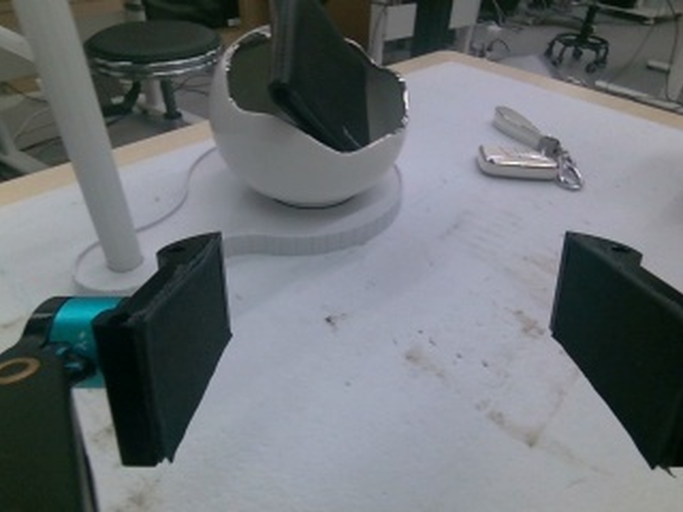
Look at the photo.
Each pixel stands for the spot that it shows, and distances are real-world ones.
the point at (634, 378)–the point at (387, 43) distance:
107.8in
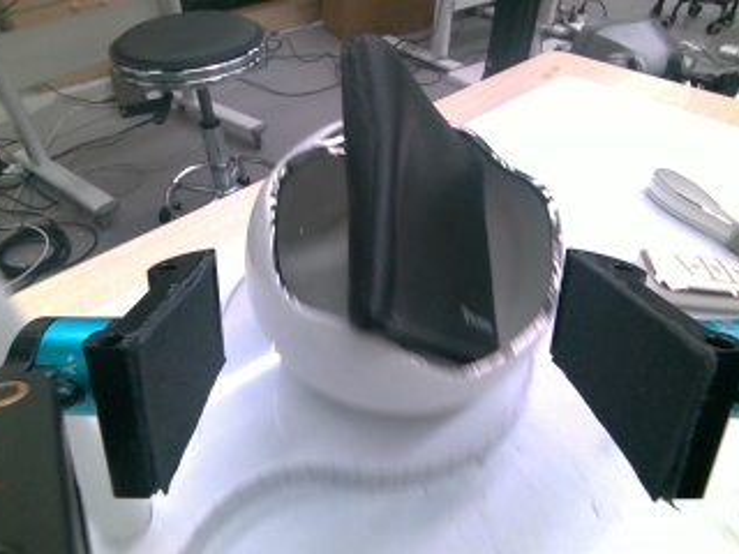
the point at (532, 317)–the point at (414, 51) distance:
90.3in
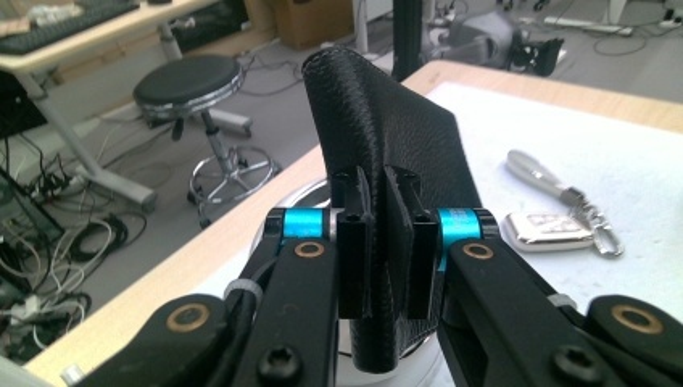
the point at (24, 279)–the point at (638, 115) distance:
65.2in
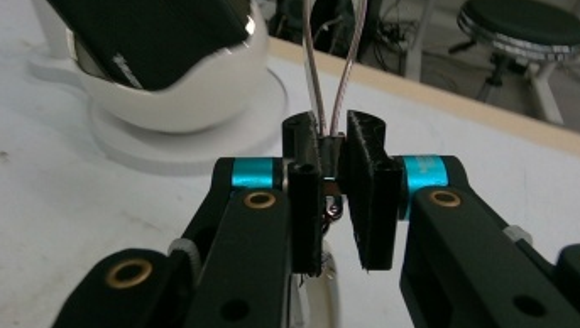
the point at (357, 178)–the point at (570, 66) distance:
92.4in
